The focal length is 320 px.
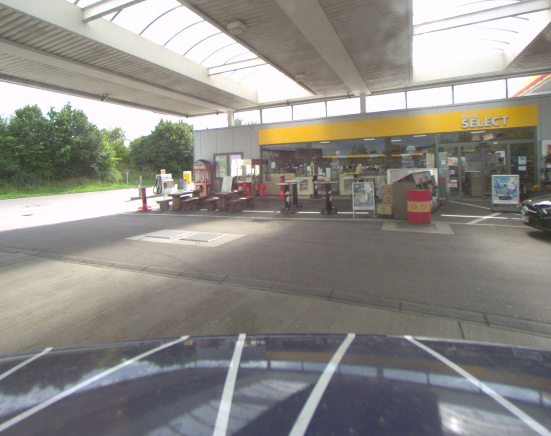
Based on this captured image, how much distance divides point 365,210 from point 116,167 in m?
33.7

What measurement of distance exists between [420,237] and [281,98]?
972cm

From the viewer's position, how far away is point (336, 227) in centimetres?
968

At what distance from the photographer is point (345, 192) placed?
15872 millimetres

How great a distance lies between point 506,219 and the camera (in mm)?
10747

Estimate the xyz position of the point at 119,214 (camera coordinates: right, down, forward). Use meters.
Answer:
(-7.34, -0.17, 14.50)

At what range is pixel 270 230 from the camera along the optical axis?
378 inches

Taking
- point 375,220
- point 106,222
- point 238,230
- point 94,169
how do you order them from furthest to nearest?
1. point 94,169
2. point 106,222
3. point 375,220
4. point 238,230

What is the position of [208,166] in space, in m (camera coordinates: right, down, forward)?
(-3.93, -2.90, 17.93)

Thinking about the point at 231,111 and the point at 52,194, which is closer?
the point at 231,111

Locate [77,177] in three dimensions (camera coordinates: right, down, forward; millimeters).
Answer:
(-20248, -3959, 30646)

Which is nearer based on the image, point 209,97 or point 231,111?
point 209,97

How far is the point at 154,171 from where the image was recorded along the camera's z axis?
38493 millimetres

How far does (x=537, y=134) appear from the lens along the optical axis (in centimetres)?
1283

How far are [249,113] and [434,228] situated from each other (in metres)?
11.8

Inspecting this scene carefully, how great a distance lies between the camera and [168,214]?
13.9 metres

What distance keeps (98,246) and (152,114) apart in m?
11.2

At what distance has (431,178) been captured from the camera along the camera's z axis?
459 inches

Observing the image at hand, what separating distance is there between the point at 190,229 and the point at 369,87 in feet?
31.0

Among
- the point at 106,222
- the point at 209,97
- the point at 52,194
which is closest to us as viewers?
the point at 106,222

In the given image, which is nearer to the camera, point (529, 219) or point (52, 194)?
point (529, 219)

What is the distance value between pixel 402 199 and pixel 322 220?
8.23 feet

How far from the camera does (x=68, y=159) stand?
27.8 m
